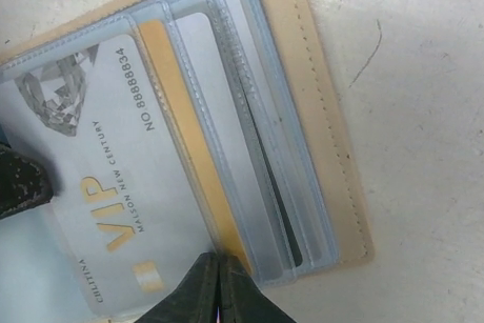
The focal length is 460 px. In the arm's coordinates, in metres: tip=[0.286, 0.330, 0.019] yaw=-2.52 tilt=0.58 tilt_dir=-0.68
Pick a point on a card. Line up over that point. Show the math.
Card: at (79, 108)
Spot straight below the gripper: (223, 248)
Offset right in the image ~ -0.046 m
Offset up in the image ~ 0.048 m
Image right, in the arm's axes = (cos(yaw), sin(yaw)) = (cos(-2.52), sin(-2.52)) = (-0.813, -0.582)
Image up, in the arm's axes = (-sin(yaw), cos(yaw)) = (0.582, -0.813)
Move = offset right * image right + offset up * image up = -0.046 * (-0.813, -0.582) + 0.048 * (0.582, -0.813) = (0.065, -0.012) m
New position = tip + move = (0.286, 0.330) + (0.065, -0.012) = (0.351, 0.318) m
Length of the move = sqrt(0.065**2 + (-0.012)**2) = 0.066 m
Lined up before moving (within 0.02 m)? 0.066 >= 0.02, so no
